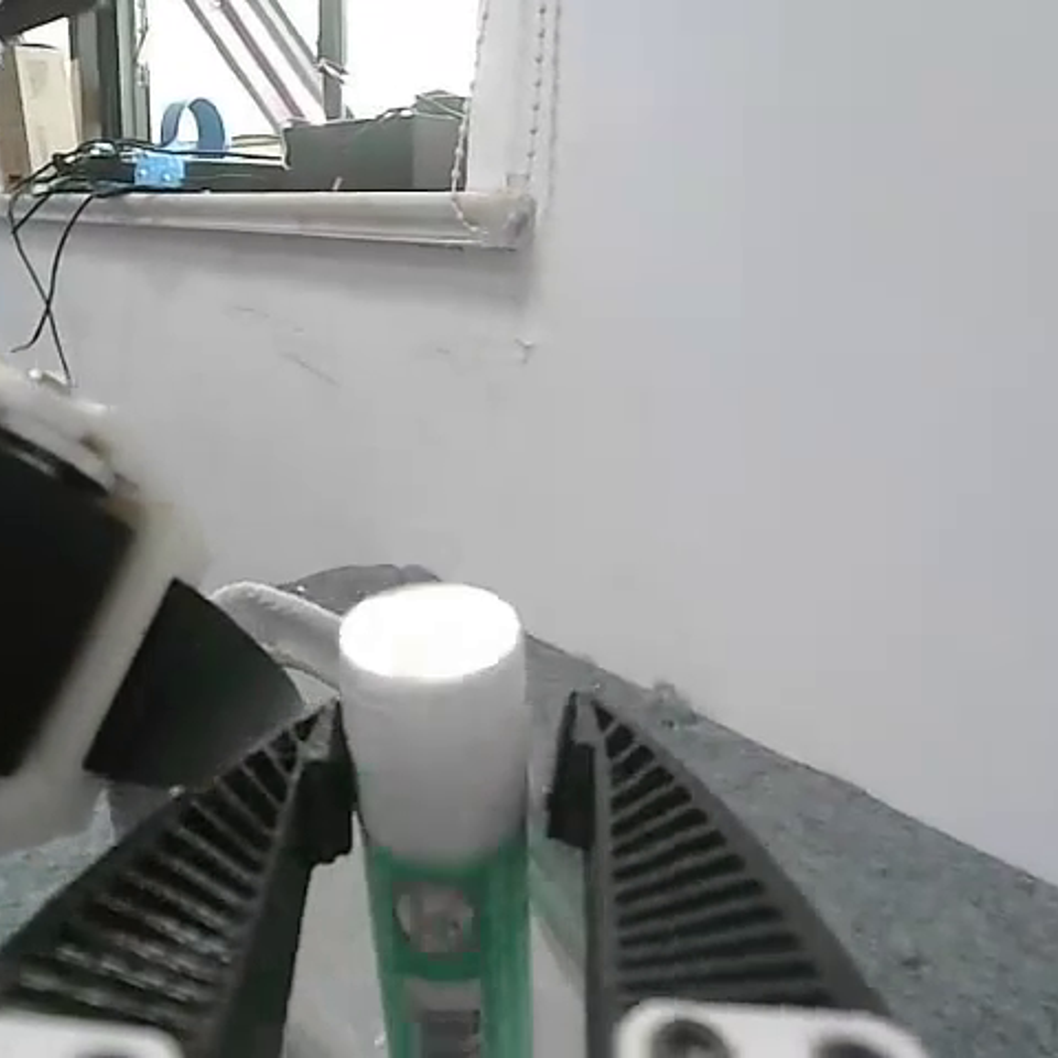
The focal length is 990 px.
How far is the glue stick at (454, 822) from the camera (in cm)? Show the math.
Actual span ~ 2.0 cm
Edge pixels: (362, 829), (524, 817)
Apparent span = sqrt((524 - 362)**2 + (829 - 817)**2) = 162 px
Depth = focal length * actual span / apparent span = 990 * 2.0 / 162 = 12.2 cm
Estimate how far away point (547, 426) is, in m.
0.659
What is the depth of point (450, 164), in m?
0.755
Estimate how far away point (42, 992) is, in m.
0.077
